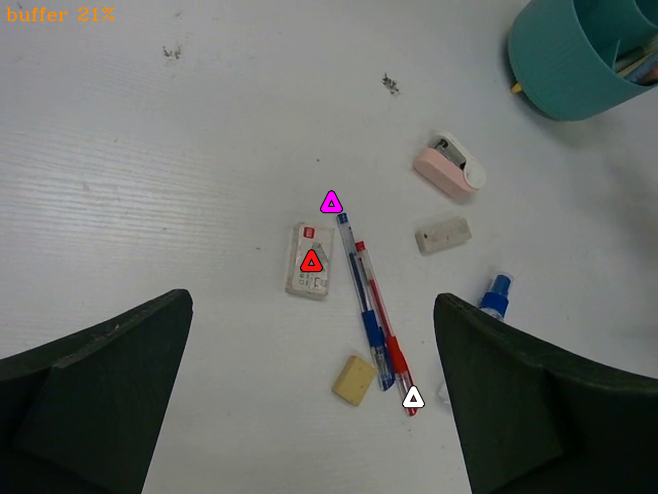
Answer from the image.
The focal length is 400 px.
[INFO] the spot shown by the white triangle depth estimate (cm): 33.2
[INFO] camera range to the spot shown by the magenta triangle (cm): 34.3
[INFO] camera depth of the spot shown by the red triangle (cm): 31.1
